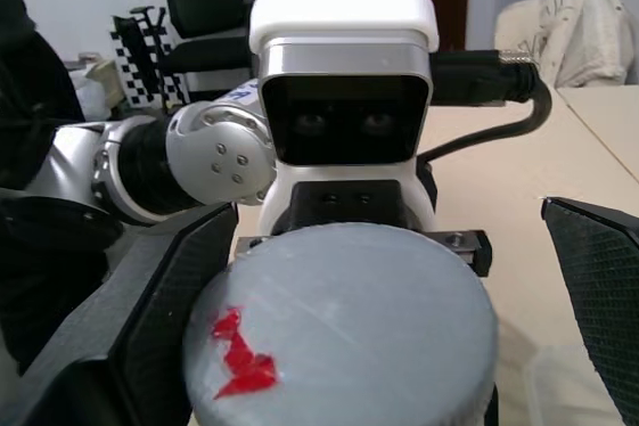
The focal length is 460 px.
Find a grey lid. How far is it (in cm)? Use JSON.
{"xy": [376, 322], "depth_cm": 6.9}
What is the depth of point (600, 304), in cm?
7.8
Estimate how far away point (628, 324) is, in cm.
7.1
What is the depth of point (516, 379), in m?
0.281
